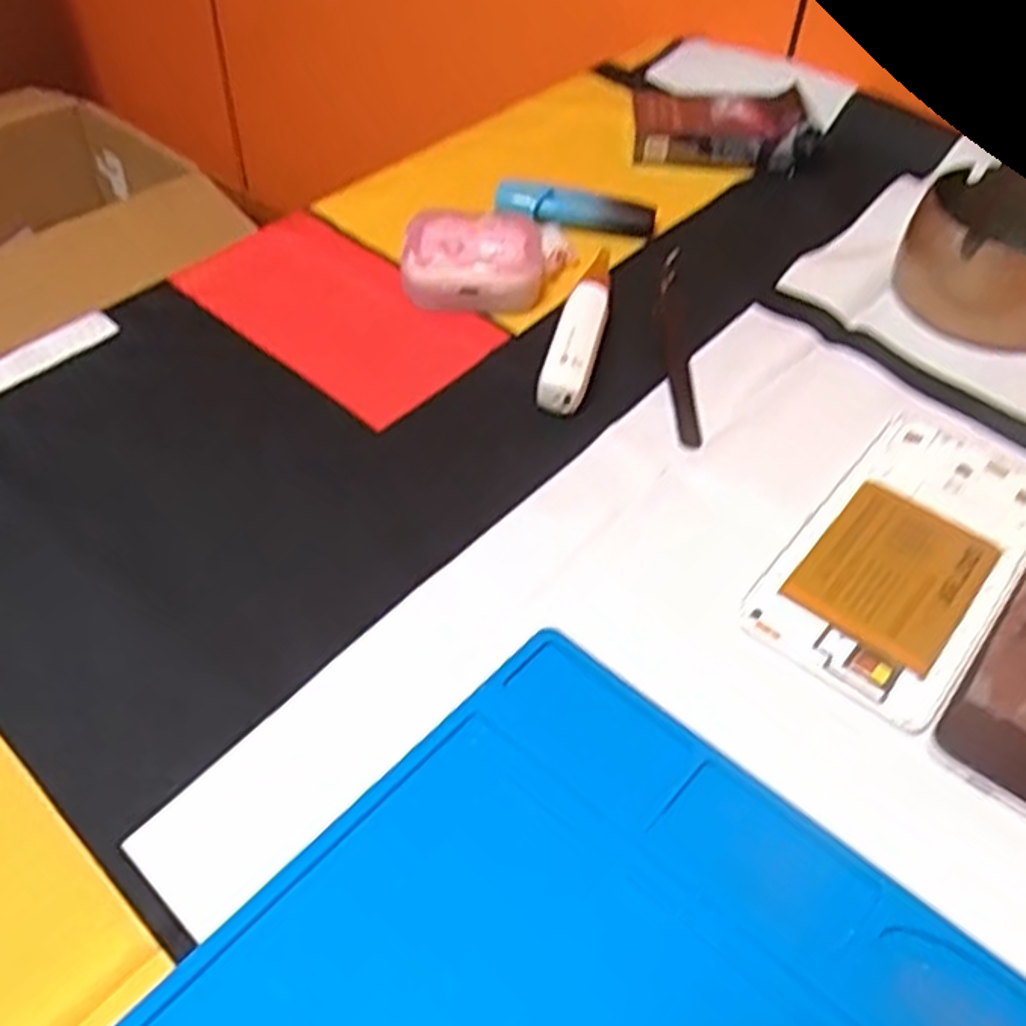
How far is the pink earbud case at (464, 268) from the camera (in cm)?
45.8
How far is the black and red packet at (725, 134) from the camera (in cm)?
55.9
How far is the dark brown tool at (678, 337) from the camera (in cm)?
42.7
